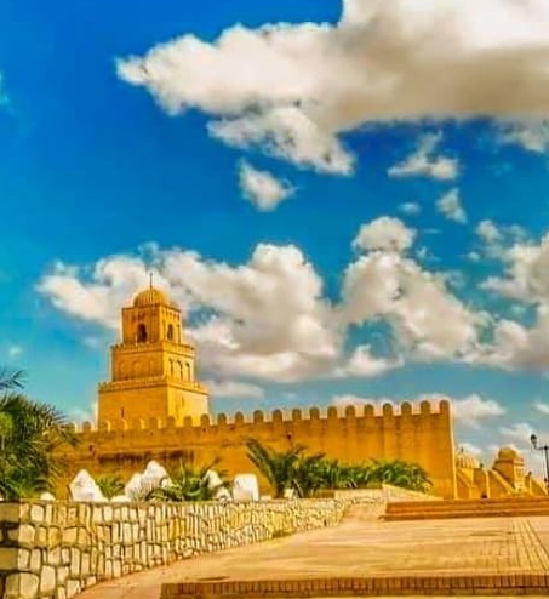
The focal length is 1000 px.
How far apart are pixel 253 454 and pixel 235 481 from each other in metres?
8.42

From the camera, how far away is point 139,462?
2097 inches

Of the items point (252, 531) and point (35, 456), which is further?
point (252, 531)

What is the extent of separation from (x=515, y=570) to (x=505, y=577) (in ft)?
2.68

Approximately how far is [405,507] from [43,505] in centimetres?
2058

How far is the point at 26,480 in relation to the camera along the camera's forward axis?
39.2ft

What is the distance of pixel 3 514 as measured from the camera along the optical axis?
892cm

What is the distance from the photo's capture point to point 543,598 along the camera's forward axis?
8.00 m

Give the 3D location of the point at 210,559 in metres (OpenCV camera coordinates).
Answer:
(-0.84, 3.38, 13.01)

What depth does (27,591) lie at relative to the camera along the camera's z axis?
8858mm

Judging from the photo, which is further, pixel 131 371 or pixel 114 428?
pixel 131 371

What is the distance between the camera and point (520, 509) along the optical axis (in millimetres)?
27039

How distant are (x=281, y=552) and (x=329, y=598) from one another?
5.51 meters

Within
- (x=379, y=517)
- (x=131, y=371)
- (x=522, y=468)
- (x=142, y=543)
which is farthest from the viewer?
(x=131, y=371)

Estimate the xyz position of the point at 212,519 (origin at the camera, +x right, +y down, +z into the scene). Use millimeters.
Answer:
(-909, 3228, 14668)

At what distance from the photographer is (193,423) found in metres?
53.6

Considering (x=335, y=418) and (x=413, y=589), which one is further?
(x=335, y=418)

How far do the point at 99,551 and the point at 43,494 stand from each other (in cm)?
294

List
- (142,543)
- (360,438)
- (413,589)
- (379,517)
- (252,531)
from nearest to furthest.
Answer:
(413,589) < (142,543) < (252,531) < (379,517) < (360,438)

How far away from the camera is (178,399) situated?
226ft

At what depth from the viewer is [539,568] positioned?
30.6 ft

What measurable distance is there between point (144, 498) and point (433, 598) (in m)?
10.8

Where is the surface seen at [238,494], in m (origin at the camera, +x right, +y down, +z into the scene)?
(-0.75, 4.00, 20.55)
